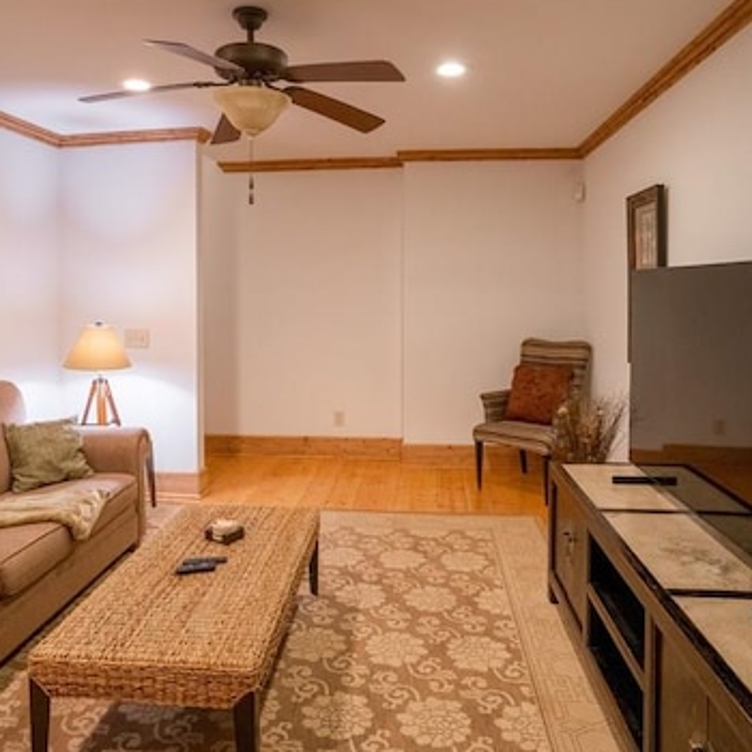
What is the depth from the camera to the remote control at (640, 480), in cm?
276.5
